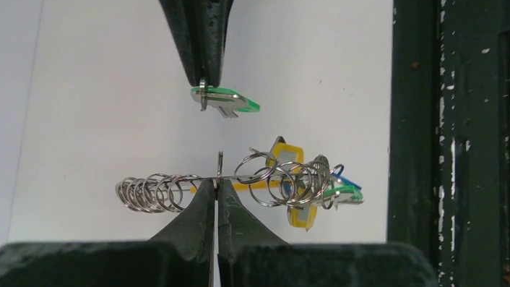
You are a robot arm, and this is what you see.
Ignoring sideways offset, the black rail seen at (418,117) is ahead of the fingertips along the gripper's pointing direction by 13 centimetres.
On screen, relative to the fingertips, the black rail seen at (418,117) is higher.
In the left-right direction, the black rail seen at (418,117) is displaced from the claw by 19 centimetres right.
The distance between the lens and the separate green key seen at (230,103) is 14 centimetres.
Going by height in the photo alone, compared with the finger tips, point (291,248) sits lower.
